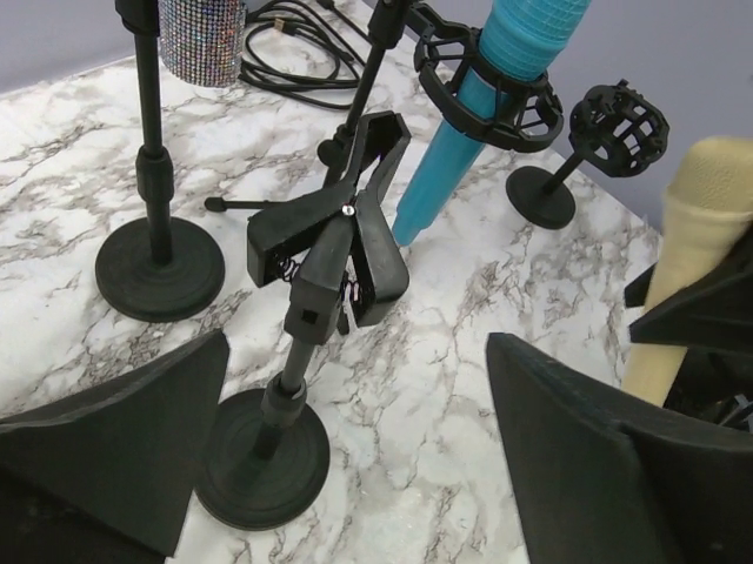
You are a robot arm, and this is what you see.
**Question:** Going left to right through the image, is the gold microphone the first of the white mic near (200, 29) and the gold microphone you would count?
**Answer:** no

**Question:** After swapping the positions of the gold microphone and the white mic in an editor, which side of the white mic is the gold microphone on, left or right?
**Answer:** left

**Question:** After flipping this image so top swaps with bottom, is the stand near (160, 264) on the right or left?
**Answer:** left

